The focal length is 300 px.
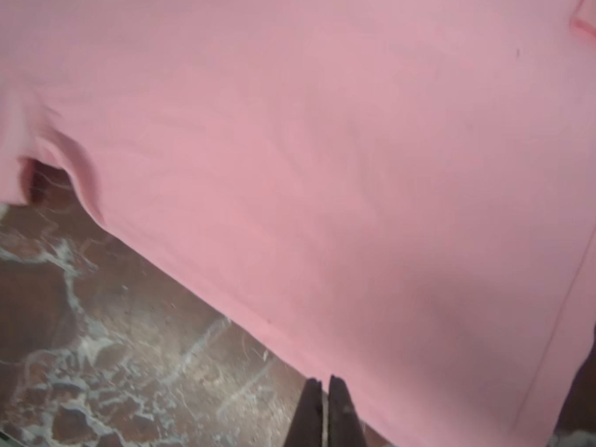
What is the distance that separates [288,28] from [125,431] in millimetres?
297

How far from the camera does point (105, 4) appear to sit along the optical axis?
252 mm

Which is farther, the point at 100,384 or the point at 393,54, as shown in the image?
the point at 393,54

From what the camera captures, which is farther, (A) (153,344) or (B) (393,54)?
(B) (393,54)

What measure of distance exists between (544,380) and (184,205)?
279 mm

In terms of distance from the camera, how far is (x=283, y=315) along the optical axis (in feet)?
0.686

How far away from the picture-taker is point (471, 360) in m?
0.197

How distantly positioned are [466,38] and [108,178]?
0.298 m

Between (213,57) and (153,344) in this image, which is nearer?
(153,344)

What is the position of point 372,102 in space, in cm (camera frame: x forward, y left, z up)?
(22.9, -5.9, 8.8)

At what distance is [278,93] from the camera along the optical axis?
234 millimetres

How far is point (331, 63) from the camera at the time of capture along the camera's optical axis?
235 mm

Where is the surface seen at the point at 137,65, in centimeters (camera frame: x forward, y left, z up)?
(24.3, 12.4, 11.5)

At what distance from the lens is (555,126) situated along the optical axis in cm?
21.8

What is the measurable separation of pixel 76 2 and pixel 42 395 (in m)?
0.276

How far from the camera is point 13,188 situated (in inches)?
9.16

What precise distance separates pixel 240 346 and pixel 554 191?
0.255 metres

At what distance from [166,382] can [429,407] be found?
178mm

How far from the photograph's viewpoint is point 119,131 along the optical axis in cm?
23.5

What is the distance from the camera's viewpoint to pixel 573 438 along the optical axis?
18.6cm

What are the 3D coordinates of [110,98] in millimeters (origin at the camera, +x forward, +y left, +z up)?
(240, 142, 89)
